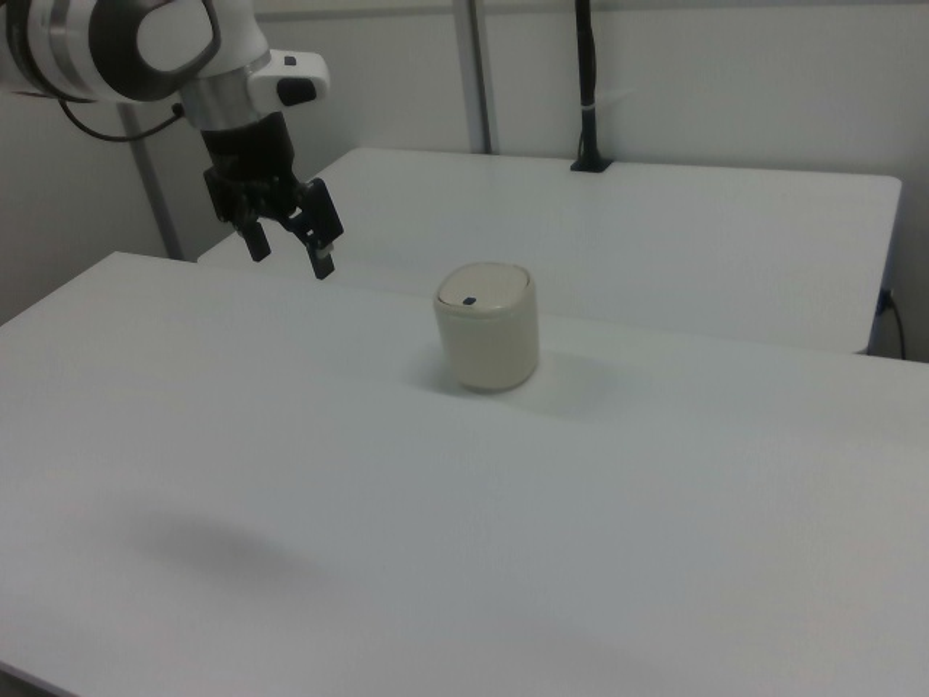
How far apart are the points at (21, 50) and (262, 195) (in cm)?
23.0
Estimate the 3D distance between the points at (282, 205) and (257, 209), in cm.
4.0
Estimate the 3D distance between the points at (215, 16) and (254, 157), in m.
0.13
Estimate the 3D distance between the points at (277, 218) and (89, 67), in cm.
22.9
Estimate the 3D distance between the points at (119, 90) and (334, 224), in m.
0.23
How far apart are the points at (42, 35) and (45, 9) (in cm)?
1.9
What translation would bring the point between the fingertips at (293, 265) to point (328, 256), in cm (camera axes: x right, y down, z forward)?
4.2, -0.4, -4.3
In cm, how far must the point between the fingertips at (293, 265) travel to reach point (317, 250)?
6.3
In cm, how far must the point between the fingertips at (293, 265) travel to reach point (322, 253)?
6.3
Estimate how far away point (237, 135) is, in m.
0.78
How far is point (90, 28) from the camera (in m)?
0.62
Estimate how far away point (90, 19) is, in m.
0.62
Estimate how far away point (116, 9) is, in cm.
62.7
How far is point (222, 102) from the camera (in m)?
0.74
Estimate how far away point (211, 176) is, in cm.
86.2
